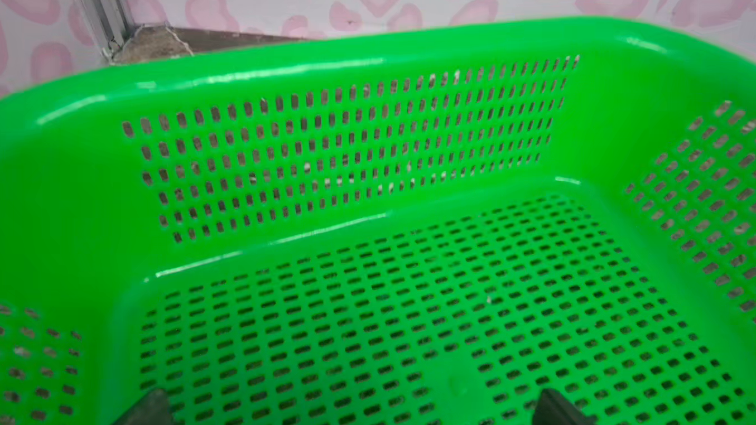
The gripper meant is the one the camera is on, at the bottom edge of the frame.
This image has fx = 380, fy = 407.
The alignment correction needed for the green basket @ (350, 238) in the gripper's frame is 0.3 centimetres to the right and 5.1 centimetres down.
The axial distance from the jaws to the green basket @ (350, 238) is 15.4 centimetres.
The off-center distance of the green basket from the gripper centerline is 0.3 centimetres to the right.
